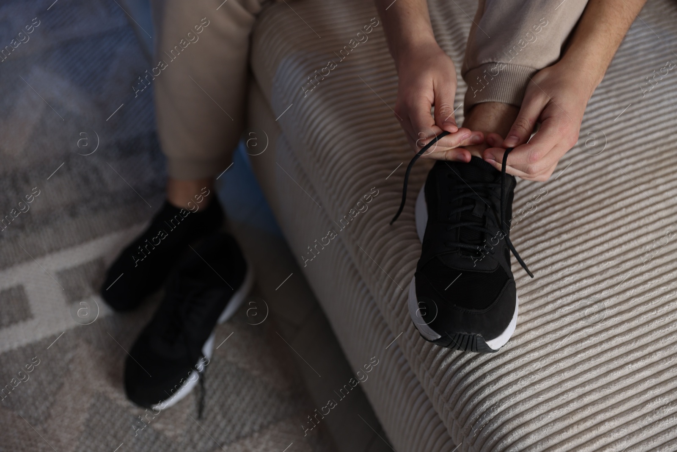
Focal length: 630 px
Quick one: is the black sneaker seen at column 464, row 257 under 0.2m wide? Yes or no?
Yes.

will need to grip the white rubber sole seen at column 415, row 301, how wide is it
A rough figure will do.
Around 0.11m across.

